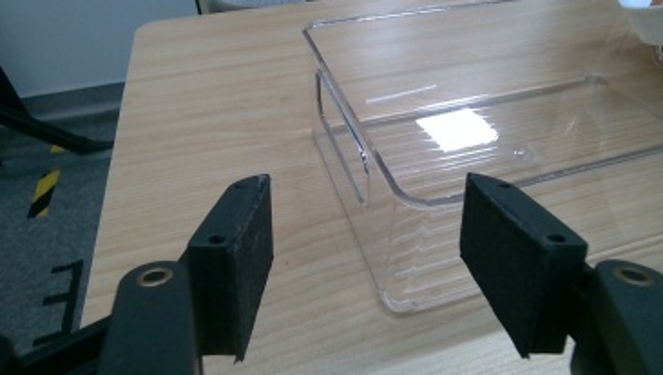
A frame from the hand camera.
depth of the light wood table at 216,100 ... 13 inches
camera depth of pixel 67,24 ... 47 inches
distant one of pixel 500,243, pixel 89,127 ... Pixel 89,127
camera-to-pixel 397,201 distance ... 5 inches
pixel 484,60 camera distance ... 11 inches
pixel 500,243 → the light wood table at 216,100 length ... 11 inches
